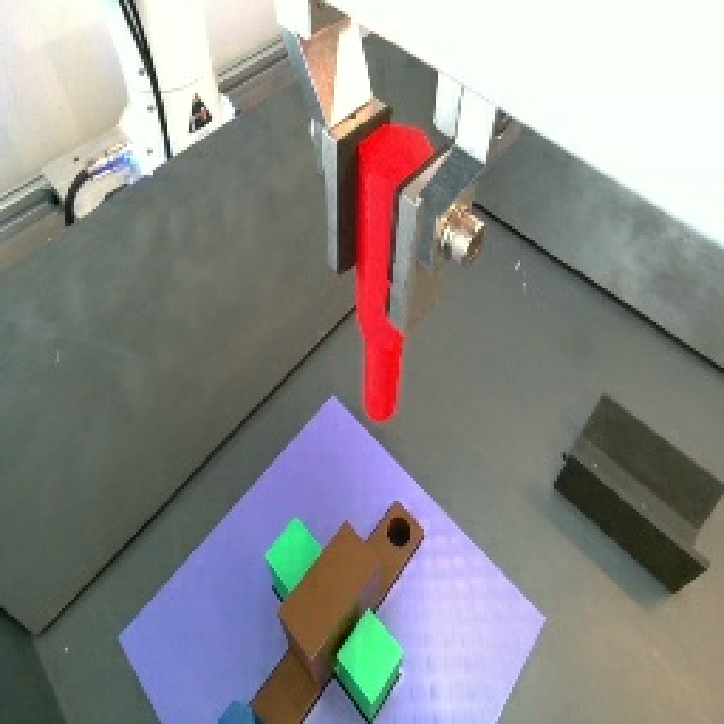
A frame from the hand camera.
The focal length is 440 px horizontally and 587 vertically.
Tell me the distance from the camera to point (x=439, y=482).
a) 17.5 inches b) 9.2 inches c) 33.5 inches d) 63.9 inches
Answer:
a) 17.5 inches
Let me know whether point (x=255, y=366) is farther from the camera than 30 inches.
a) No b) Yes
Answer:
a) No
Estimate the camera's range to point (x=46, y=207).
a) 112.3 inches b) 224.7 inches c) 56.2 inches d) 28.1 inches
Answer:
d) 28.1 inches
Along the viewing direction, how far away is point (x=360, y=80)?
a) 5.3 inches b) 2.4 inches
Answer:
a) 5.3 inches
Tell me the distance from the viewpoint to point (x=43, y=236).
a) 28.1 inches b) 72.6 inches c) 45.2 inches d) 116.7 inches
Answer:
a) 28.1 inches
